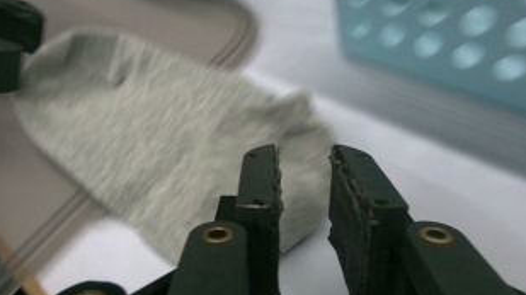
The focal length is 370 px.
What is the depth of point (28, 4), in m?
0.180
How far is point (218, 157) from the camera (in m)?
0.130
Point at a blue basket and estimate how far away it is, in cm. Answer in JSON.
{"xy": [501, 21], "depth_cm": 11.8}
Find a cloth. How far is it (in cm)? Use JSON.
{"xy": [148, 121], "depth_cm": 16.7}
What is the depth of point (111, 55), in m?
0.184
